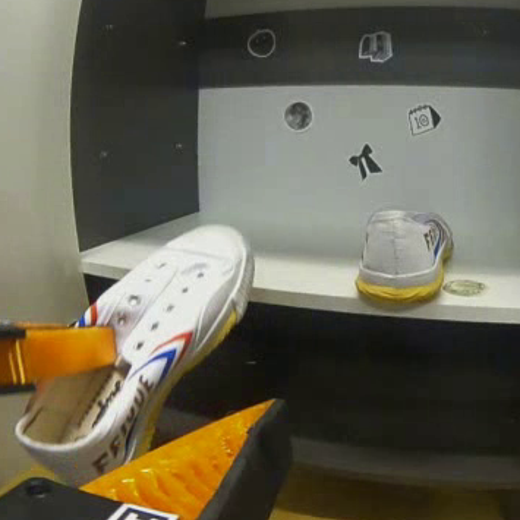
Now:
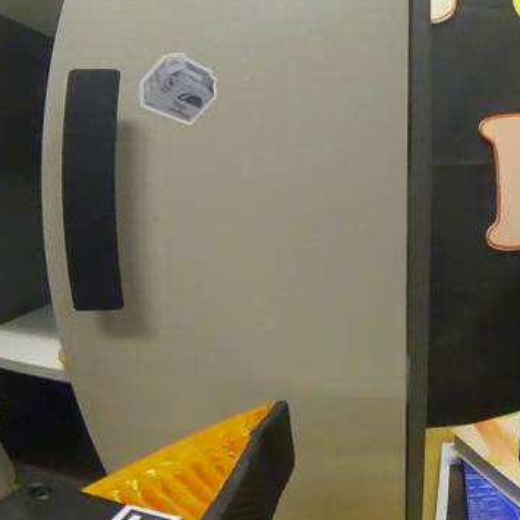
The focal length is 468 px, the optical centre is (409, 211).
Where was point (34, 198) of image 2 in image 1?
[176, 110]
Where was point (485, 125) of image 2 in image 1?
out of view
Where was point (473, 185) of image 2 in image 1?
out of view
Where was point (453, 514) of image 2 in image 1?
out of view
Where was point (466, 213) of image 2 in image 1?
out of view
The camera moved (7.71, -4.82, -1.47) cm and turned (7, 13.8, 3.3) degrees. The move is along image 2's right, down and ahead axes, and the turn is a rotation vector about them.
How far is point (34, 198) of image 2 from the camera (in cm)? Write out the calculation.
Match in image 1: (176, 110)
Lens distortion: too large to triangulate
Depth by eye ≈ 50.1 cm
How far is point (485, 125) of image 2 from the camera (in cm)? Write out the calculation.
Match in image 1: out of view, so can't triangulate
Depth by eye ≈ 99.1 cm
